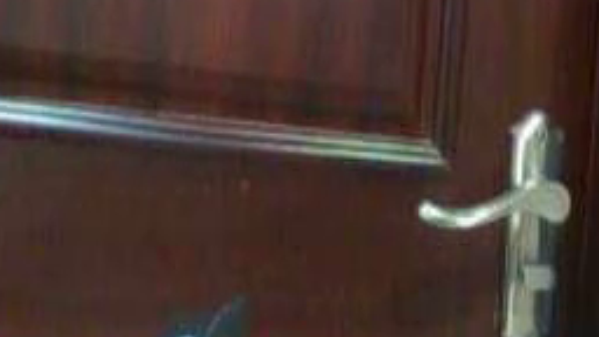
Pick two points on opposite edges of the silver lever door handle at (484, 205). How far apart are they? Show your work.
Physical span ≈ 11.1 cm
Edge pixels: (419, 211), (568, 199)
Span in the image = sqrt((568 - 419)^2 + (211 - 199)^2) = 149 px
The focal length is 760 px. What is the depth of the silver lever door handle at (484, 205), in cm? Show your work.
Depth = focal length * physical span / span in the image = 760 * 11.1 / 149 = 56.6 cm
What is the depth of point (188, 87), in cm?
56.0
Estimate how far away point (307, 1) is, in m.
0.575
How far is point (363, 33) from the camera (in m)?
0.582
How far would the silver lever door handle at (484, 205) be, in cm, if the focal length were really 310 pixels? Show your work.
Depth = focal length * physical span / span in the image = 310 * 11.1 / 149 = 23.1 cm
